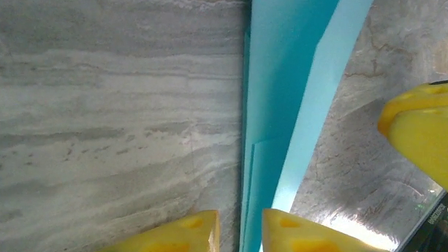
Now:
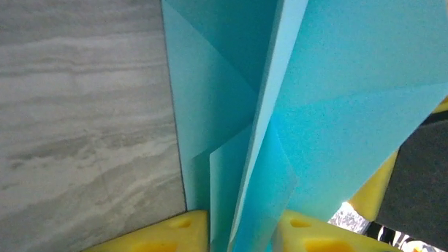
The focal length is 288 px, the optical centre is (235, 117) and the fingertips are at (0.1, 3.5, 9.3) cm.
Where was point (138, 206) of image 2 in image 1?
[210, 182]
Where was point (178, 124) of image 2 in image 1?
[244, 123]
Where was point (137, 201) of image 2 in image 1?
[210, 178]
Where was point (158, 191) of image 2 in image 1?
[224, 174]
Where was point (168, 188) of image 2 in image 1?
[231, 173]
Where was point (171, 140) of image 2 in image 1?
[237, 135]
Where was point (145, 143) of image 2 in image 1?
[221, 134]
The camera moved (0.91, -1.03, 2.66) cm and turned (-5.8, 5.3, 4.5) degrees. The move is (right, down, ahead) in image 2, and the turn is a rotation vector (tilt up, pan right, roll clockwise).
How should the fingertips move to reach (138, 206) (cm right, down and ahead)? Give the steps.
Same point in image 1: (210, 182)
Lens distortion: small
Without the rotation = (210, 182) rotated by (5.8, -5.3, -4.5) degrees = (188, 155)
Parallax in y = 155 - 206 = -51 px
Pixels from centre = 155 - 117 = 38 px
Depth = (focal length × move down - pixels from centre × move ahead) / parallax = (288 × (-1.03) - 38 × 2.66) / (-51) = (-296.64 - 101.08) / (-51) = -397.72 / (-51) = 7.8 cm
Right of the camera = (x - centre x) × depth / focal length = (138 - 235) × 7.8 / 288 = -2.6 cm
Down from the camera = (y - centre y) × depth / focal length = (206 - 117) × 7.8 / 288 = 2.4 cm
From the fingertips = (right, down, depth) - fingertips = (-2.6, 2.4, 7.8) - (0.1, 3.5, 9.3) = (-2.7, -1.1, -1.5) cm
Between the fingers? maybe
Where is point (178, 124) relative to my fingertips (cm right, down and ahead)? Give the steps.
Same point in image 1: (244, 123)
Lens distortion: small
Without the rotation = (244, 123) rotated by (5.8, -5.3, -4.5) degrees = (217, 94)
Parallax in x = 217 - 178 = 39 px
Pixels from centre = 217 - 235 = -18 px
Depth = (focal length × move right - pixels from centre × move ahead) / parallax = (288 × 0.91 - (-18) × 2.66) / 39 = (262.08 - (-47.88)) / 39 = 309.96 / 39 = 7.9 cm
Right of the camera = (x - centre x) × depth / focal length = (178 - 235) × 7.9 / 288 = -1.6 cm
Down from the camera = (y - centre y) × depth / focal length = (124 - 117) × 7.9 / 288 = 0.2 cm
From the fingertips = (right, down, depth) - fingertips = (-1.6, 0.2, 7.9) - (0.1, 3.5, 9.3) = (-1.7, -3.3, -1.4) cm
Between the fingers? no
